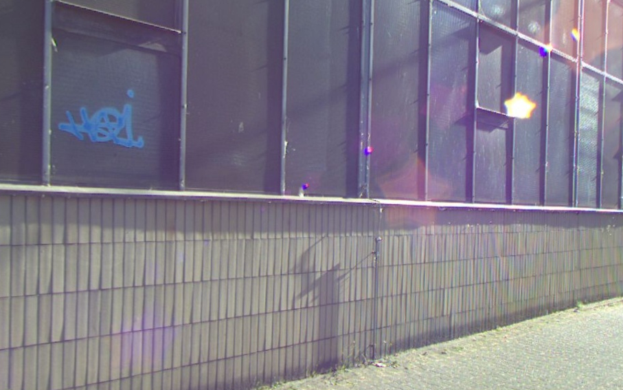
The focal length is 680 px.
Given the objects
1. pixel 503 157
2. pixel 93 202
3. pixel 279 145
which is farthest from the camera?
pixel 503 157

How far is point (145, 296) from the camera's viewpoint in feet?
13.1

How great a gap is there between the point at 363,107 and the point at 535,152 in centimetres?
358

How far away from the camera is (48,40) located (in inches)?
142

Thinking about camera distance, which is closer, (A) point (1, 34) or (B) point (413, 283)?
(A) point (1, 34)

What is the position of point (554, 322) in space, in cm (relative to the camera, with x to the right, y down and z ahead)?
(274, 140, 812)

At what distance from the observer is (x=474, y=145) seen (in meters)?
7.47

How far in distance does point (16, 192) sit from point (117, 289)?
821 millimetres

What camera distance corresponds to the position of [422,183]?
21.7ft

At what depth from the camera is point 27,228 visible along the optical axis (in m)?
3.41

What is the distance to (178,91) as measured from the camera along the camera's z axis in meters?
4.35

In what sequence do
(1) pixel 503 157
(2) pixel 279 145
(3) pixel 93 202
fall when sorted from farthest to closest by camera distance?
(1) pixel 503 157
(2) pixel 279 145
(3) pixel 93 202

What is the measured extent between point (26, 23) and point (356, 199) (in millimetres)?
2940

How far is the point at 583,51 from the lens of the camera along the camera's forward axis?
9.73 metres

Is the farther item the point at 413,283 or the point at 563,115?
the point at 563,115

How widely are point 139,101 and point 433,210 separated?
3.37 metres

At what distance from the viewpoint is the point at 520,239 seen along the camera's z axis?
26.6 feet

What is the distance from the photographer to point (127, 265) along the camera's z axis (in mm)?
3902

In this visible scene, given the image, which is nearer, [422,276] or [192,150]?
[192,150]

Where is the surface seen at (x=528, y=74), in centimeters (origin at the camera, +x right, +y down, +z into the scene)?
(254, -137, 851)

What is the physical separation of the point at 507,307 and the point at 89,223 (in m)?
5.48

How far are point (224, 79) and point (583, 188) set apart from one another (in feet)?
22.9

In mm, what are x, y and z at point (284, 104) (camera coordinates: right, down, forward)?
(-213, -646, 5086)
